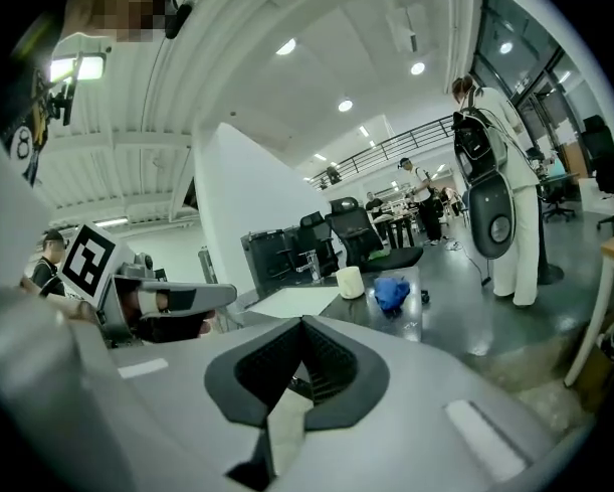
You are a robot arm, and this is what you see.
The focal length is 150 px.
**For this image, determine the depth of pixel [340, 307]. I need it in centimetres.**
47.6cm

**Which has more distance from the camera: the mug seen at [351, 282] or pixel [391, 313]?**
the mug seen at [351, 282]

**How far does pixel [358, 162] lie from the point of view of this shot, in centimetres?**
564.8cm

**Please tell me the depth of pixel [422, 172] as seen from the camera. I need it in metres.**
2.265m

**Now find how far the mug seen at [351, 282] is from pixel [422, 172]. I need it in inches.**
120.4in

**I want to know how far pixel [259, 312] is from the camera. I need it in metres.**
0.632m

